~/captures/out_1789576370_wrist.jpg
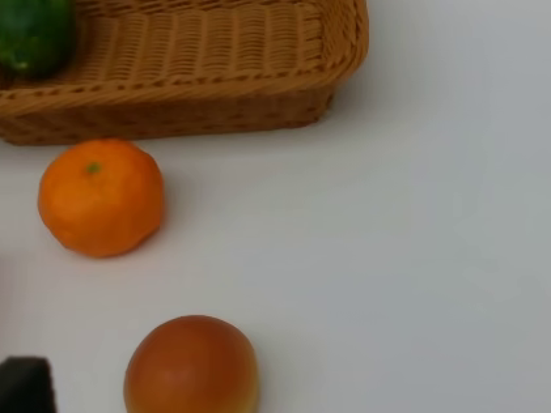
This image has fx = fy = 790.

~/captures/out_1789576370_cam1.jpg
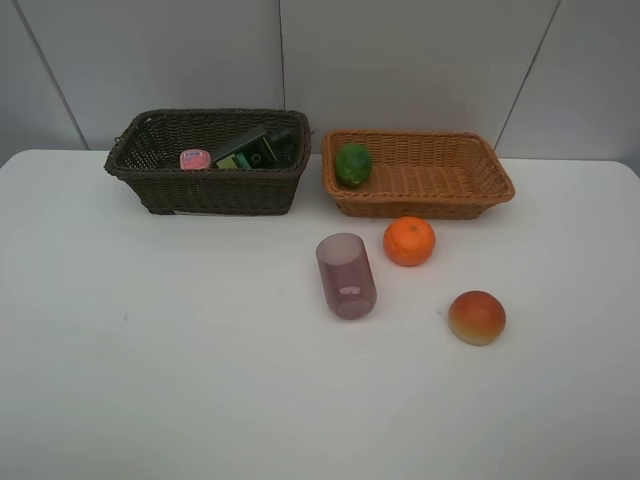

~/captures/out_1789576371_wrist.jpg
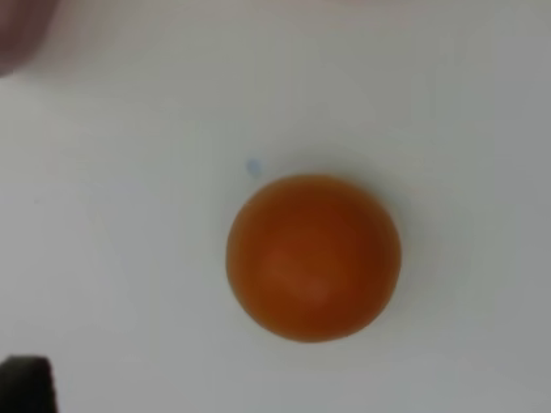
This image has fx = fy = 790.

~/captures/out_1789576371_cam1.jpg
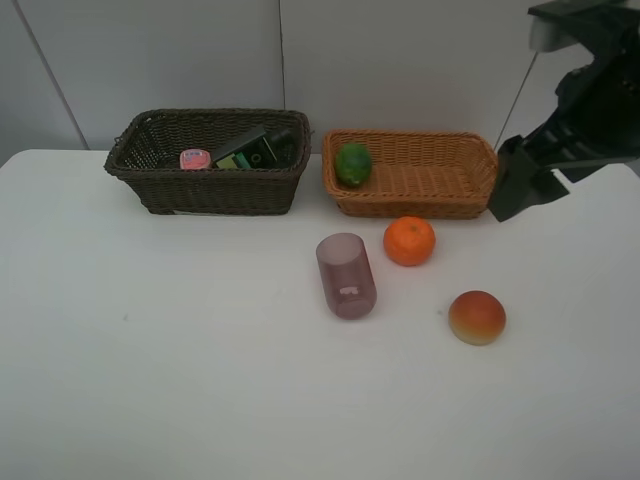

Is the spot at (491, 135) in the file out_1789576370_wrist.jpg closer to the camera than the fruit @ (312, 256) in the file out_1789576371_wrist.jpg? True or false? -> false
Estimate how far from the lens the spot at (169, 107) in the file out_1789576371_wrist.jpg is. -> 12.7 inches
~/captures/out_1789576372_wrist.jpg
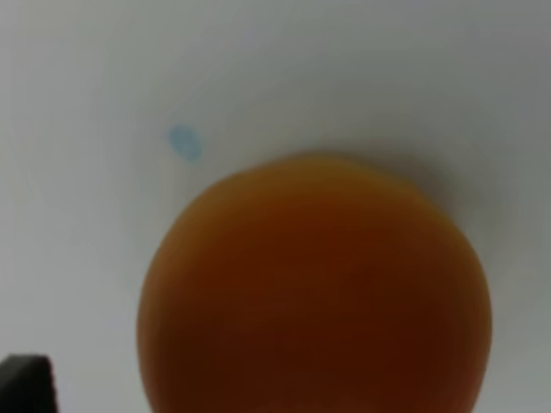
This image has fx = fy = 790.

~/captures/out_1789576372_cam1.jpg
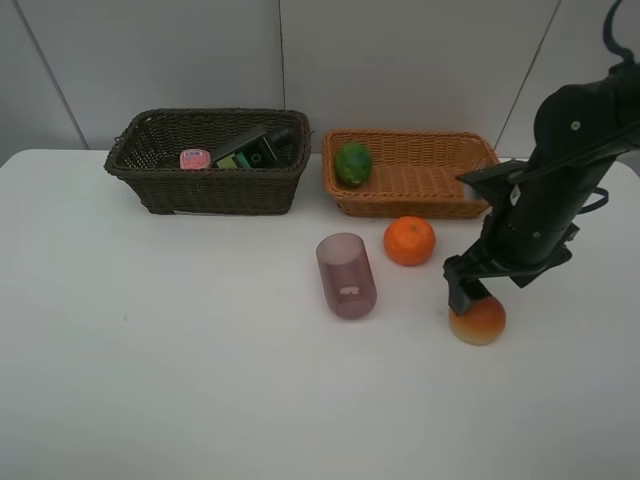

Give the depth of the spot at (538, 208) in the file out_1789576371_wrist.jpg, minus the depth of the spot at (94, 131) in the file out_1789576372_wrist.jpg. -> 6.3 inches
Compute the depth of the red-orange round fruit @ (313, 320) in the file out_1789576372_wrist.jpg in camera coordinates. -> 5.0 inches
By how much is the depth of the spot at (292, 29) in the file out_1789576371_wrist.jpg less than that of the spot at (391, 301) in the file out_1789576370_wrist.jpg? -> 4.8 inches
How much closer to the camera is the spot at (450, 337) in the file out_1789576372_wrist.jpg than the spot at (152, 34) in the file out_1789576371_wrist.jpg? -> 7.3 inches
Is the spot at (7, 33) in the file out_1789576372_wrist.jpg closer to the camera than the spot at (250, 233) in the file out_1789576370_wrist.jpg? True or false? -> true
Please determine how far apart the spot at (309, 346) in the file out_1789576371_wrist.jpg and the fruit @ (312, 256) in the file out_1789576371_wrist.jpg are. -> 2.6 inches
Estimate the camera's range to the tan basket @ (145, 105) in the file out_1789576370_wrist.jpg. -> 20.0 inches
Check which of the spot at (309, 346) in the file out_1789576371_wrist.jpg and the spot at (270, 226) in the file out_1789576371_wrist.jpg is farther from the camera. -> the spot at (309, 346) in the file out_1789576371_wrist.jpg
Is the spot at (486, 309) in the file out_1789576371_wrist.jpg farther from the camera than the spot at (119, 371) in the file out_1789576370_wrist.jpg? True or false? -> false
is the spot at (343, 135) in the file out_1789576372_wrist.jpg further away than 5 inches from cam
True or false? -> true
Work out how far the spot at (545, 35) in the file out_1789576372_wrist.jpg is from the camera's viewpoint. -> 6.0 inches
